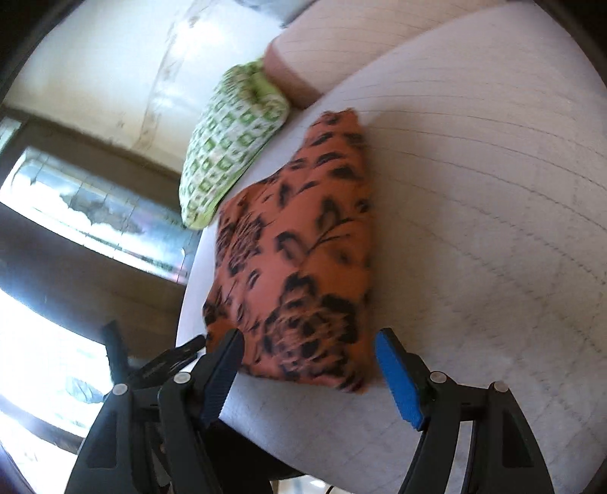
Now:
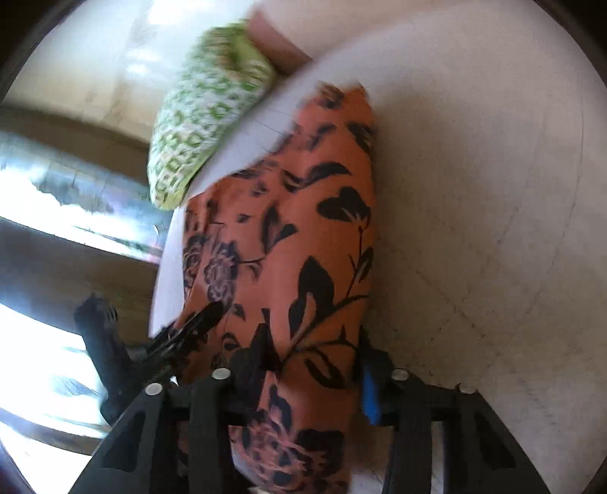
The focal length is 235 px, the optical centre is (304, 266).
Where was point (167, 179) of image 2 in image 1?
[198, 199]
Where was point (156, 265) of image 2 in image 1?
[182, 284]
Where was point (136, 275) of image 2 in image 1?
[162, 293]
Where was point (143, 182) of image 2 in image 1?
[172, 206]
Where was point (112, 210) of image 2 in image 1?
[141, 231]
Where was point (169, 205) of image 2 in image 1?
[199, 224]
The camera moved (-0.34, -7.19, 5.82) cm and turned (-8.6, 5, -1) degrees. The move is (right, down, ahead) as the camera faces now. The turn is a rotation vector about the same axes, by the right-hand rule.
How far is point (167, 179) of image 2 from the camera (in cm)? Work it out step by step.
Match in image 1: (198, 199)
Lens distortion: too large to triangulate
Depth: about 54.9 cm
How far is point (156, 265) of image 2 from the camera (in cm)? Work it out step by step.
Match in image 1: (182, 284)
Lens distortion: too large to triangulate
Depth: about 102.8 cm
